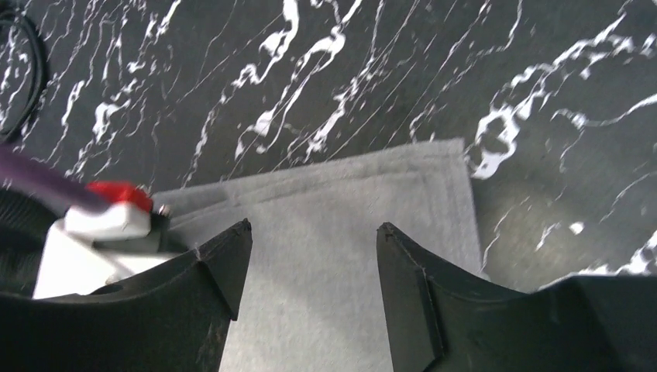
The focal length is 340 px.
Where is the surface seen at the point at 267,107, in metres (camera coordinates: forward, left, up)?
(0.255, 0.047, 0.062)

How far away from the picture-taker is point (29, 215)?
162 millimetres

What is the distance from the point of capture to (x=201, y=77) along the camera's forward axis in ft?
0.92

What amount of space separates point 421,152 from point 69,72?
14.70 inches

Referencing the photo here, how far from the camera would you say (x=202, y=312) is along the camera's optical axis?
9.3cm

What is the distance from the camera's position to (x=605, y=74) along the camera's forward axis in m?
0.18

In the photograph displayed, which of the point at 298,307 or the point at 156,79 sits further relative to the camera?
the point at 156,79

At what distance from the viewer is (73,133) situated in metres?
0.34

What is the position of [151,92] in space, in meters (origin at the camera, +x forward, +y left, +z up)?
(0.302, 0.161, 0.088)

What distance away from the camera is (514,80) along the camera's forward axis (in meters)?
0.19

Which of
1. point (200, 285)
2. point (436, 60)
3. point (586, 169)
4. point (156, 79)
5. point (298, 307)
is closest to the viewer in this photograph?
point (200, 285)

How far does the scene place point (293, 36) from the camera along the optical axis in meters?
0.25

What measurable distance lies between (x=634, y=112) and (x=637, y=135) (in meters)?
0.01

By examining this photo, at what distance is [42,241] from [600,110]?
289mm

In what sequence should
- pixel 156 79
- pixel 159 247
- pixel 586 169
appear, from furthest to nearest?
1. pixel 156 79
2. pixel 586 169
3. pixel 159 247

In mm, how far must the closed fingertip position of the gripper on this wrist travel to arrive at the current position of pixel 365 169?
87

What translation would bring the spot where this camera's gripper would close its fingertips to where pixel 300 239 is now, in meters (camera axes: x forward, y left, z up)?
(0.089, 0.013, -0.018)

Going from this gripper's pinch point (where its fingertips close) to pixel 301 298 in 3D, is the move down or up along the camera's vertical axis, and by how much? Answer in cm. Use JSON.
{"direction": "down", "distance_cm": 5.9}

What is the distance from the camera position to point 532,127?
18.8 centimetres

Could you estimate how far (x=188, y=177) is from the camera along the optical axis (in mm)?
283

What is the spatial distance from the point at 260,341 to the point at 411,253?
18.8 centimetres

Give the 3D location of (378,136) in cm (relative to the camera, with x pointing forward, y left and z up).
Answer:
(22.2, -3.3, 3.5)

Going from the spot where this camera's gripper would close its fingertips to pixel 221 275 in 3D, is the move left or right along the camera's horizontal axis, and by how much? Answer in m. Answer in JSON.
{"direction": "left", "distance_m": 0.028}

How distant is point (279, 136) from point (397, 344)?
17.6 centimetres

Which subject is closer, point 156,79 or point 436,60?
point 436,60

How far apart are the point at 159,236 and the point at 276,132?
0.15 m

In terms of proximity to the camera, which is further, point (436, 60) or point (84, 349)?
point (436, 60)
